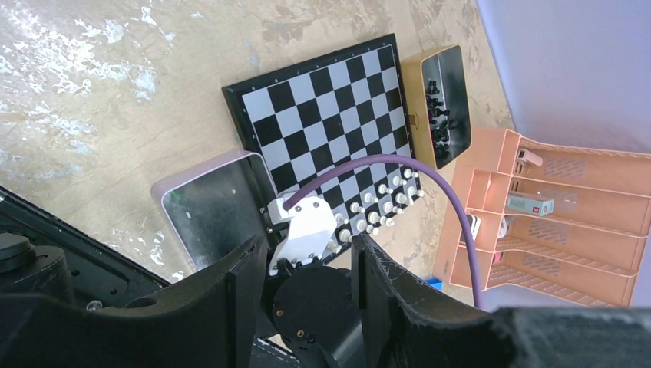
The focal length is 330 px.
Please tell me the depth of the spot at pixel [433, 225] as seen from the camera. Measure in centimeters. 67.7 centimeters
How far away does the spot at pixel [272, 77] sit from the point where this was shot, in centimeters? 38.9 centimeters
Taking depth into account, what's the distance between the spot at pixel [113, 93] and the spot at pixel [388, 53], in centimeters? 36.3 centimeters
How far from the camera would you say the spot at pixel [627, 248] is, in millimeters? 696 millimeters
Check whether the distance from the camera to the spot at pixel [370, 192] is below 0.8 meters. Yes
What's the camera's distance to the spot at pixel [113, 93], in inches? 12.3 inches
